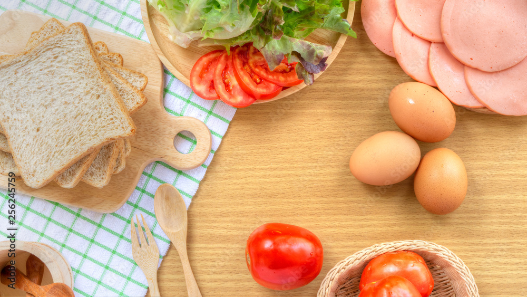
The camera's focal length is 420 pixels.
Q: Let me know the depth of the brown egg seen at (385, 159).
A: 13.2 in
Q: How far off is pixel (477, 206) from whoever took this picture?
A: 14.9 in
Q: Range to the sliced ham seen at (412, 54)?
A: 14.1 in
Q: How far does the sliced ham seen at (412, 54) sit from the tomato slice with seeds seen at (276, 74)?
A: 4.6 in
